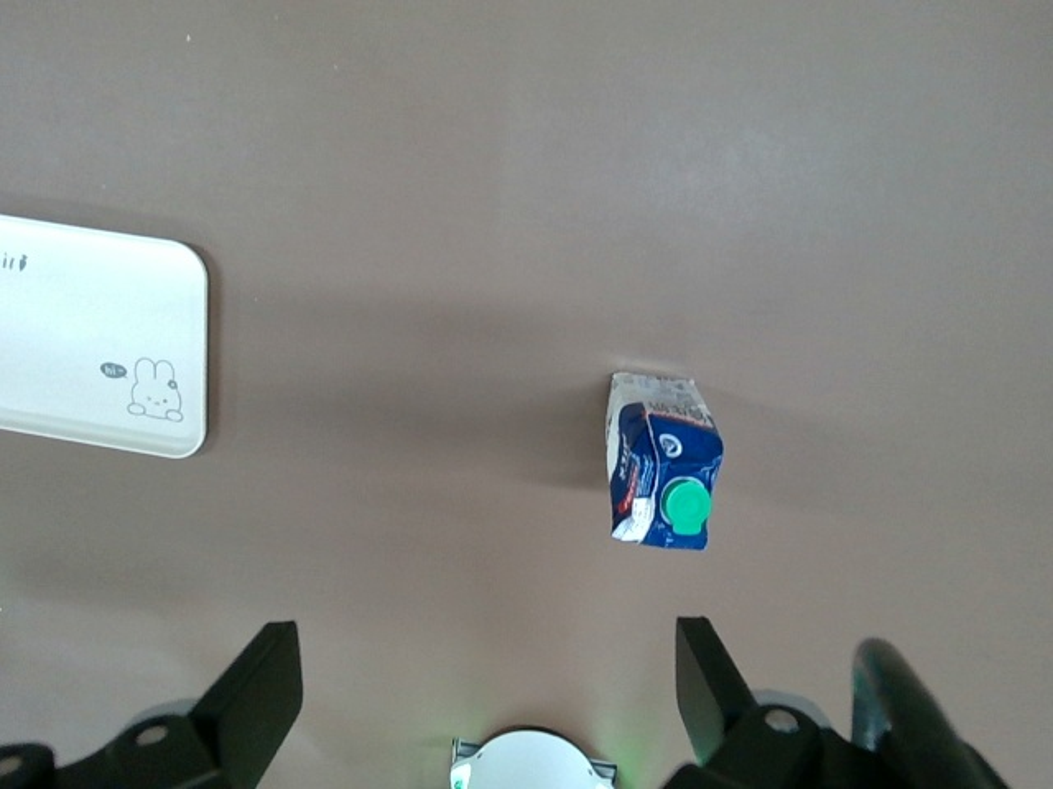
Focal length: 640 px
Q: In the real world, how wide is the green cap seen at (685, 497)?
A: 3.2 cm
